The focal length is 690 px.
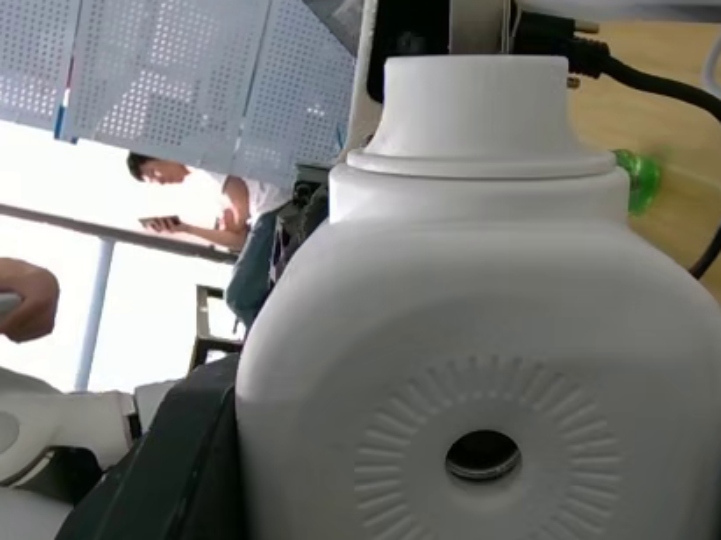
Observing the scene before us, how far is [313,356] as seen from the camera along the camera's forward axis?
2.83 inches

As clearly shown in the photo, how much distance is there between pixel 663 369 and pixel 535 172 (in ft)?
0.082

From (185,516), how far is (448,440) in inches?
1.12

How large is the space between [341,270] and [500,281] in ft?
0.054

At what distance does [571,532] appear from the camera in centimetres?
7.6

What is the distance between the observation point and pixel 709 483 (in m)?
0.073

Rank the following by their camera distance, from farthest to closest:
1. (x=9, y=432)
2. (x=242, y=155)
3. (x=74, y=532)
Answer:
1. (x=242, y=155)
2. (x=9, y=432)
3. (x=74, y=532)

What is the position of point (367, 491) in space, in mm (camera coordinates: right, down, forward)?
(1, 25, 76)

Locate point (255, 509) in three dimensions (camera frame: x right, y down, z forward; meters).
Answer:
(-0.012, 0.027, 0.079)

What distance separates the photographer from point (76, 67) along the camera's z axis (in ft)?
4.369

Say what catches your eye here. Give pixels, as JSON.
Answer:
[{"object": "person", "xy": [260, 197]}]

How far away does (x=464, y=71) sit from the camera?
0.245 ft

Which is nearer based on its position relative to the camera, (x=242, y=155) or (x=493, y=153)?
(x=493, y=153)

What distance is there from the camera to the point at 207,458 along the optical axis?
0.070 meters

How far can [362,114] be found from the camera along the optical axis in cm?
23.1

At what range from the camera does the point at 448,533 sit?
0.256 ft

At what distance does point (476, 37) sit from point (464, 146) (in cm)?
2.0
